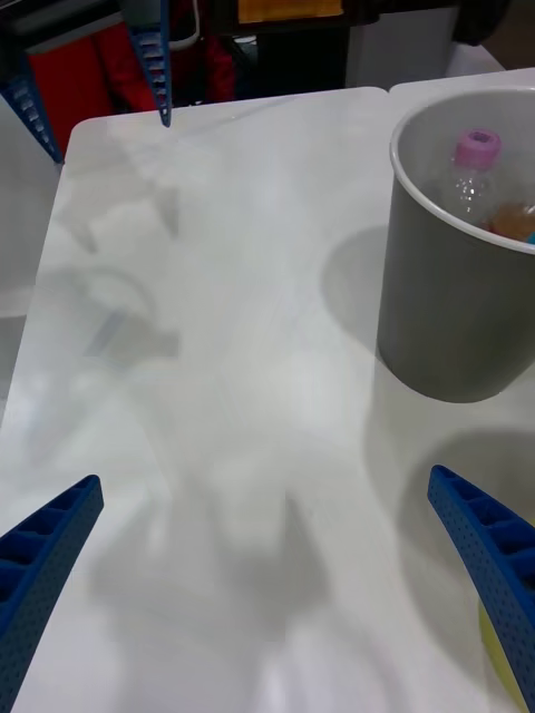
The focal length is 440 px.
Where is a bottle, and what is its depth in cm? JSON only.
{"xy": [468, 186], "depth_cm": 35.8}
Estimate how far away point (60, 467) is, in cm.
43.1
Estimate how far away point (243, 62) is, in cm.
127.0
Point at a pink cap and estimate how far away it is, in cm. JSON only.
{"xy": [482, 149], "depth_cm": 33.2}
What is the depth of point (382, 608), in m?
0.356
